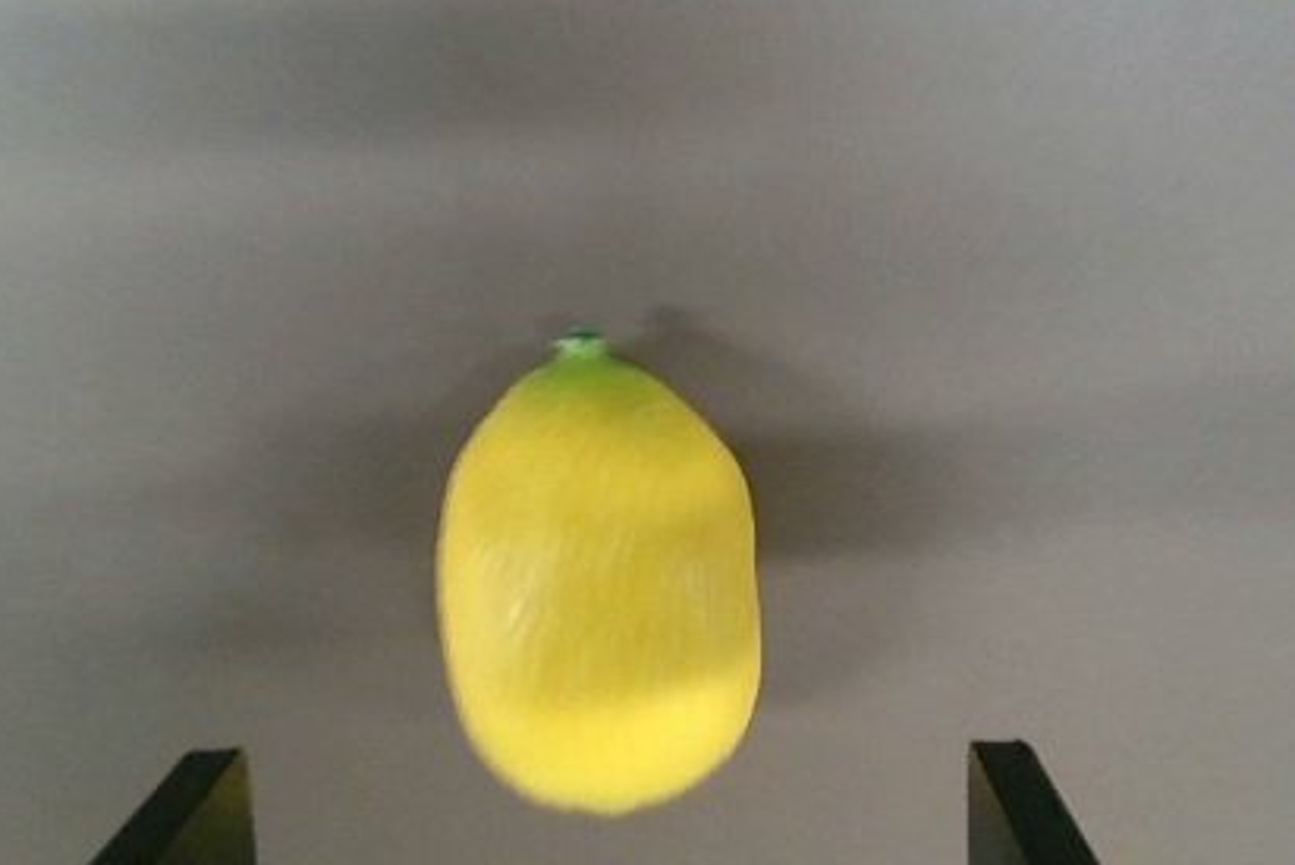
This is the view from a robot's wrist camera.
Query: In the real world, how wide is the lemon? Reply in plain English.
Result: I'd estimate 61 millimeters.
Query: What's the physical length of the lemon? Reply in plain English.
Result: 93 millimeters or so.
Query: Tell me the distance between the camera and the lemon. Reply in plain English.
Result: Its depth is about 212 millimeters.
